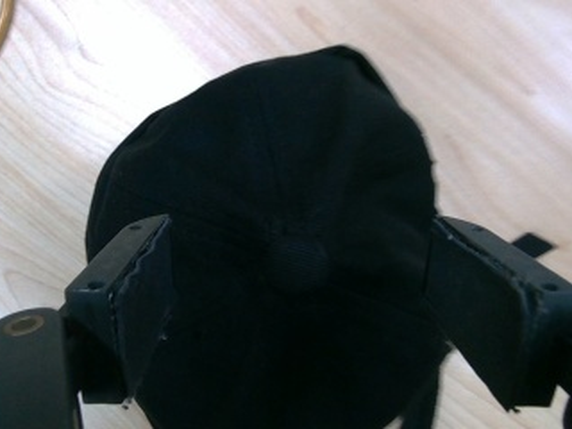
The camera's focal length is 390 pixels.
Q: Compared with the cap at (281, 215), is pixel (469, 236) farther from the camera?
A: No
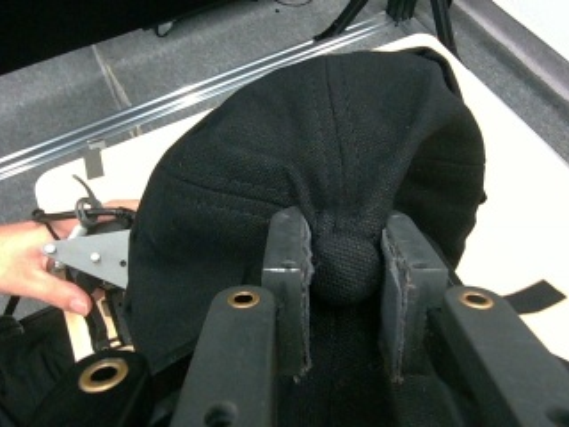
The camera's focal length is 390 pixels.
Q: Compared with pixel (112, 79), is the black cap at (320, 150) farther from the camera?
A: No
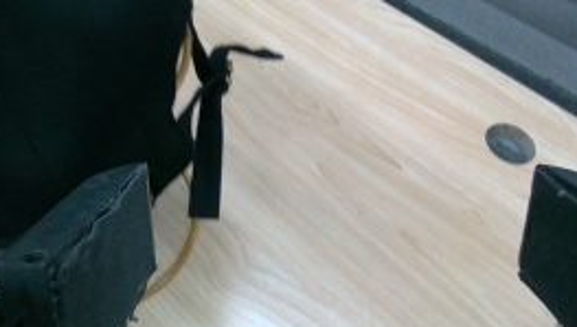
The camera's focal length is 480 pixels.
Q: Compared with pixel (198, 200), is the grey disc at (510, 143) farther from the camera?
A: Yes
